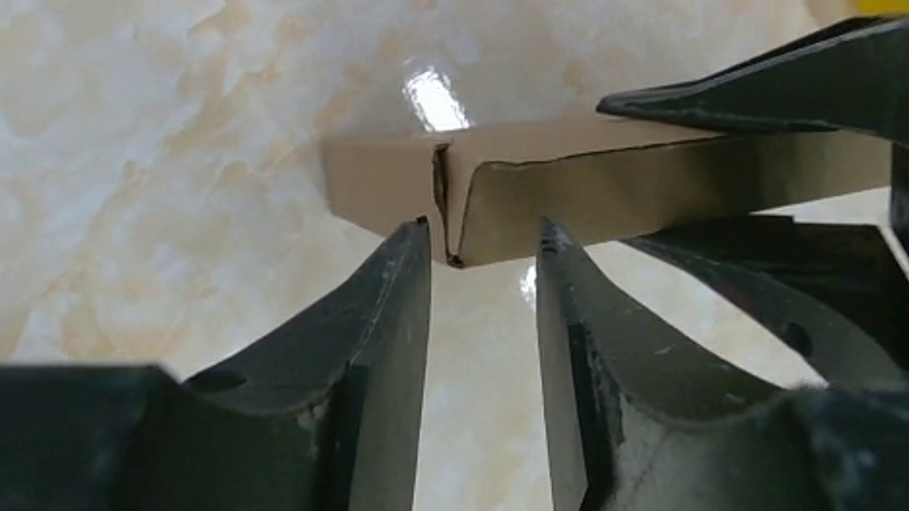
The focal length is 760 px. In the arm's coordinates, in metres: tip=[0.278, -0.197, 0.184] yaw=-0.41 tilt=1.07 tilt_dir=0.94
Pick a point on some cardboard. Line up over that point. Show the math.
Cardboard: at (614, 179)
Spot straight below the gripper: (331, 254)
Offset right in the picture ≈ 0.050 m
Offset up in the picture ≈ 0.017 m
Picture right, in the arm's axes = (cos(yaw), sin(yaw)) = (cos(-0.41), sin(-0.41)) = (0.917, -0.399)
Picture up, in the arm's axes = (-sin(yaw), cos(yaw)) = (0.399, 0.917)
Move = offset right × picture right + offset up × picture up = 0.050 × (0.917, -0.399) + 0.017 × (0.399, 0.917) = (0.053, -0.004) m
Target = tip + move = (0.278, -0.197) + (0.053, -0.004) = (0.331, -0.201) m
Distance to move = √(0.053² + (-0.004)²) = 0.053 m
Lined up to begin with (within 0.02 m)? 0.053 ≥ 0.02, so no
